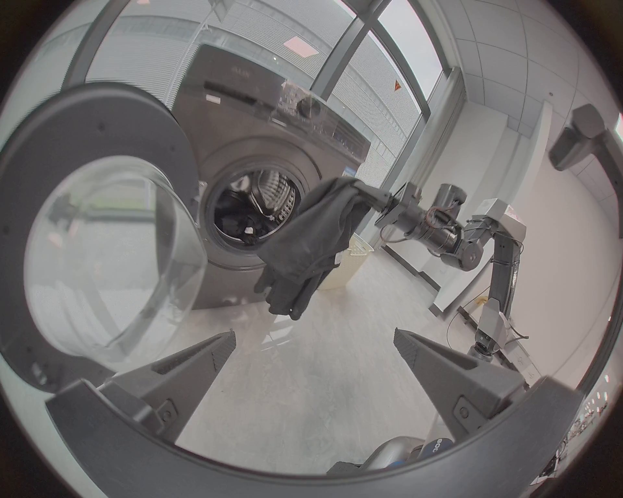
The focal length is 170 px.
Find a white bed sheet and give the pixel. No white bed sheet visible
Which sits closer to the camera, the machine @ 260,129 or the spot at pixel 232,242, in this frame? The machine @ 260,129
